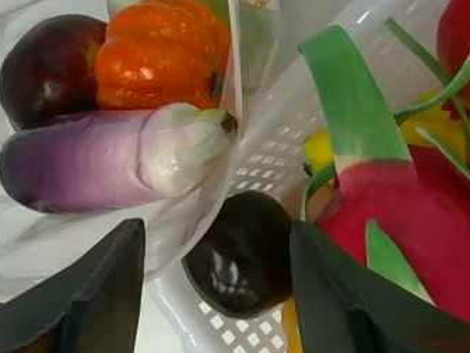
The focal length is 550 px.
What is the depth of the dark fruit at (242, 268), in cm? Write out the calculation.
Physical size ≈ 6.2 cm
Edge pixels: (215, 308), (284, 210)
Apparent size = √((284 - 215)² + (308 - 210)²) = 120 px
Depth = focal length · physical size / apparent size = 550 · 6.2 / 120 = 28.4 cm
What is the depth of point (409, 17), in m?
0.245
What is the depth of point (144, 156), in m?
0.174
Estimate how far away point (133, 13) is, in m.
0.247
